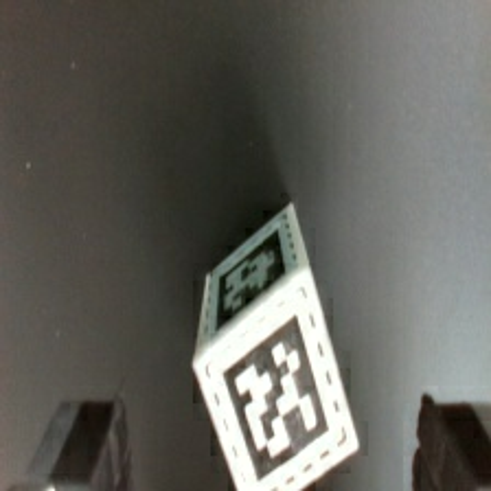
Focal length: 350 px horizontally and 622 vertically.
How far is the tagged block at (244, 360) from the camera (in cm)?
8.0
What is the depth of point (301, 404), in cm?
8.5
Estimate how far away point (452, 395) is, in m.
0.118
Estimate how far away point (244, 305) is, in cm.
8.7
